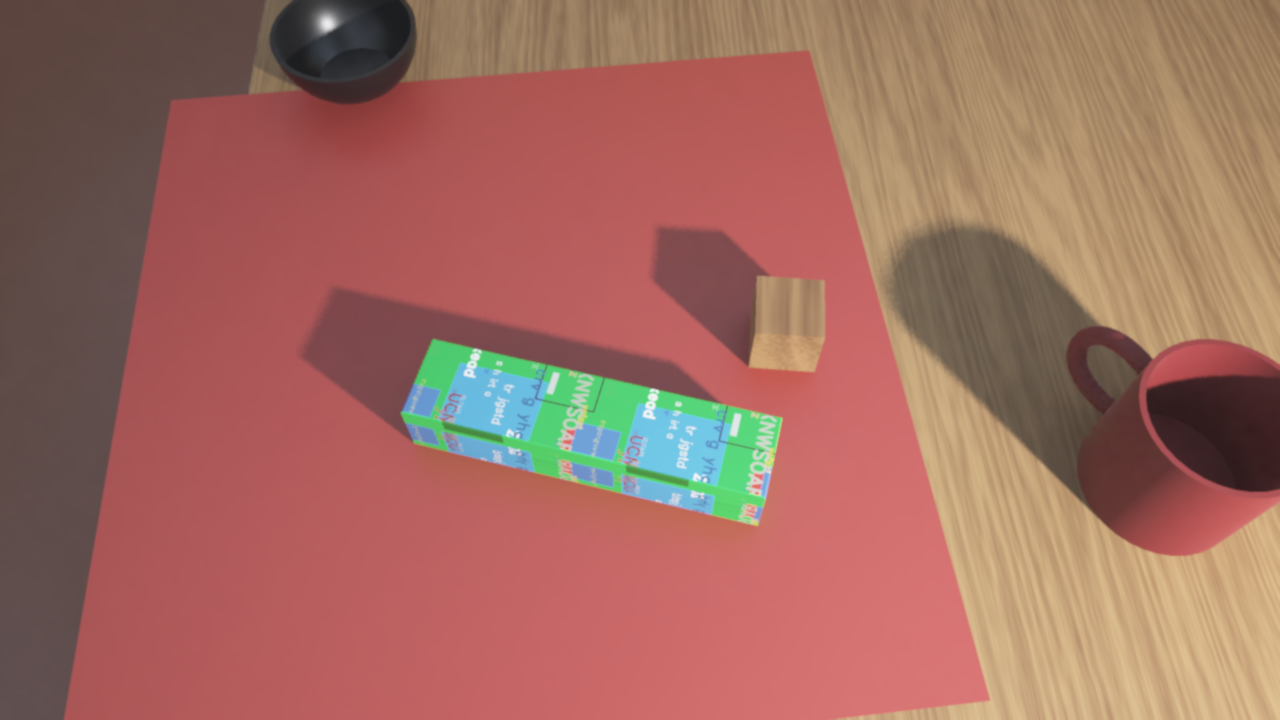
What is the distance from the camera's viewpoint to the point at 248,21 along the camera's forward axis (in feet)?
5.913

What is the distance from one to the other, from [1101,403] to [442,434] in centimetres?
34.1

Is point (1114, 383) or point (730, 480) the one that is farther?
point (1114, 383)

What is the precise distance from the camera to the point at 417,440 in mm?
520

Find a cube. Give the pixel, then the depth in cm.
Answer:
(787, 323), 52.1 cm

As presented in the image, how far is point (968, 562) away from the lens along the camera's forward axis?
493 mm

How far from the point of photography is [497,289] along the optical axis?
0.575 m

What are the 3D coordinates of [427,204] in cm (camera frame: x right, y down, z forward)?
(-13.0, -9.5, 60.7)

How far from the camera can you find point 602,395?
1.636 ft

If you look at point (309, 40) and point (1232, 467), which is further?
point (309, 40)

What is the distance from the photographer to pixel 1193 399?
0.510 meters

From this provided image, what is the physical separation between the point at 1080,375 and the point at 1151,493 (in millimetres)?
78

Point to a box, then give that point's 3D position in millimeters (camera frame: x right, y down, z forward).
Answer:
(593, 430), at (-23, 35, 489)

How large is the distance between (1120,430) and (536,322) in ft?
1.007

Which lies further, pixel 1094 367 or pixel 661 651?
pixel 1094 367

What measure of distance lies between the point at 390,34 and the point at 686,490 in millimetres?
382

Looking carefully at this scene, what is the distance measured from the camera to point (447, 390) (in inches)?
19.68

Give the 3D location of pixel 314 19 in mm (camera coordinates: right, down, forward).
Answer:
(-215, -225, 654)

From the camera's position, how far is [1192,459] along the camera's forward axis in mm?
517
